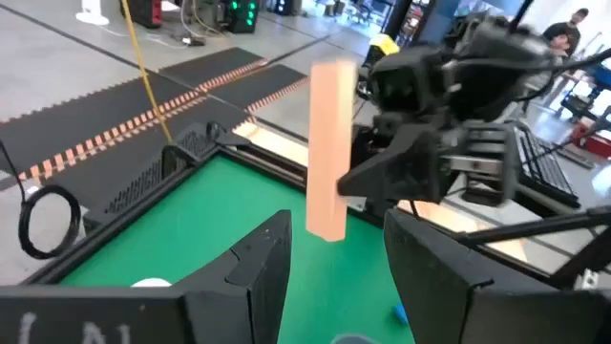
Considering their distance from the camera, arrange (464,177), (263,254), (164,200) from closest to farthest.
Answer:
1. (263,254)
2. (464,177)
3. (164,200)

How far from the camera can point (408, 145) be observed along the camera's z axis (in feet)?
0.730

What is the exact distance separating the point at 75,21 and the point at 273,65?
6.794ft

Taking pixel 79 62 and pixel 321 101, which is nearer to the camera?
pixel 321 101

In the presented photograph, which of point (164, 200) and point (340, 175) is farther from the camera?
point (164, 200)

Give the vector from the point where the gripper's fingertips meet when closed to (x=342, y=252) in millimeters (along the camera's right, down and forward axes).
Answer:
(50, 117, 431)

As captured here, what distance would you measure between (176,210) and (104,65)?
275.9cm

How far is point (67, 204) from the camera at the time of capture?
140.1 cm

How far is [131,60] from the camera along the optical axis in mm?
2802

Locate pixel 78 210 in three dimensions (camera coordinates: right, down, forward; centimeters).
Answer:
(-99.8, 15.6, 133.0)

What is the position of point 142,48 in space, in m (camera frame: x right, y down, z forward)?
(-1.671, -1.280, 3.096)

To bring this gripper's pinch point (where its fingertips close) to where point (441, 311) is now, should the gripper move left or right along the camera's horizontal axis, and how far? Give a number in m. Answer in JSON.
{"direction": "right", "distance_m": 0.020}

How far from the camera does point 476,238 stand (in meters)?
0.576

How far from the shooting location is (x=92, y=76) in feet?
7.899

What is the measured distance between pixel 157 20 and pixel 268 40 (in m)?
1.517

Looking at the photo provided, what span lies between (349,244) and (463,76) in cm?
36.7

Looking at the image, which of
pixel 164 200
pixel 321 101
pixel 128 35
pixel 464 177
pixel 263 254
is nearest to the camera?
pixel 263 254

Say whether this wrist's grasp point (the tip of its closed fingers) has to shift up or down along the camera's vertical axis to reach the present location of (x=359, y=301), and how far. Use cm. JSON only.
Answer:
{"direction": "down", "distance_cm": 17.5}

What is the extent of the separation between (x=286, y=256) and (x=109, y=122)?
2.341 metres

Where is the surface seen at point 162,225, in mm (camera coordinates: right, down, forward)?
(-227, 78, 480)

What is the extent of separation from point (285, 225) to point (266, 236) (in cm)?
1.1

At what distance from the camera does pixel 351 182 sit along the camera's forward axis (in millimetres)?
211

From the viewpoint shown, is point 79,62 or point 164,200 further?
point 79,62

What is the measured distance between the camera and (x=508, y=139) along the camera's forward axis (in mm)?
210

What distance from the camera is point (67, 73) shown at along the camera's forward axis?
2.346 meters

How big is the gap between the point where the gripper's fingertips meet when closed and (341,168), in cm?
10.9

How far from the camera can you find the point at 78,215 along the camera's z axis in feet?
4.378
